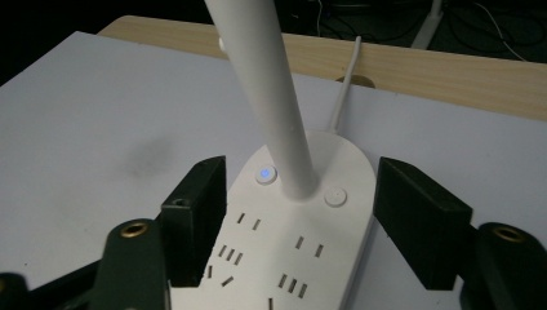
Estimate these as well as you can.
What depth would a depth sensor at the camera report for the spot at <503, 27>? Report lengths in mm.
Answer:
1344 millimetres.
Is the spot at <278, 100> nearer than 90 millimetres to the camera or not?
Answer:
No.
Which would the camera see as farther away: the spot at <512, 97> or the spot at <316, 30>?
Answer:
The spot at <316, 30>.
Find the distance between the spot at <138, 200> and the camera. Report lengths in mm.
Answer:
259 millimetres.
